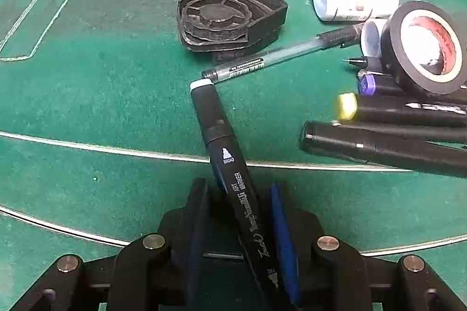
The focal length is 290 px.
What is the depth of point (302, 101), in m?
0.159
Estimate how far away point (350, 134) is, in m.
0.136
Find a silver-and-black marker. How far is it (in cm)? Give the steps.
Position in the image: (227, 162)
Endpoints: (237, 232), (265, 221)
Size in pixels = √((265 − 237)² + (232 − 221)²) = 30 px
True size ≈ 1.2 cm
Depth = focal length × true size / size in pixels = 290 × 1.2 / 30 = 11.6 cm
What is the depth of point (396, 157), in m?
0.133
